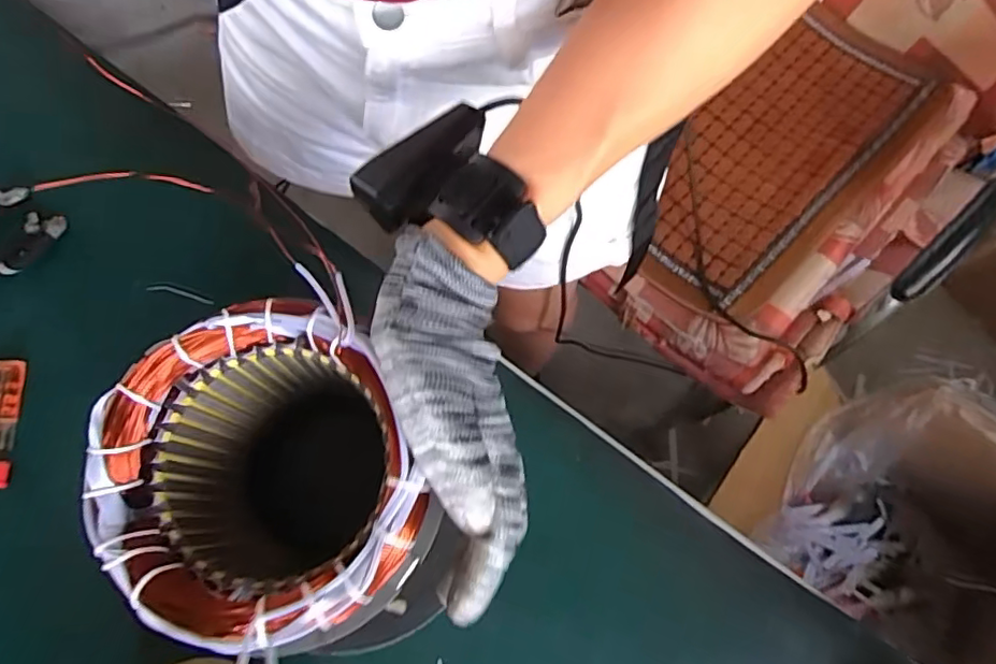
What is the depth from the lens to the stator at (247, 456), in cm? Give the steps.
Edges: (85, 534), (456, 537)
Actual span across the view ≈ 18.9 cm
Span in the image = √((456 − 85)² + (537 − 534)²) = 371 px
Focal length ≈ 620 px
Distance = focal length × actual span / span in the image = 620 × 18.9 / 371 = 31.6 cm
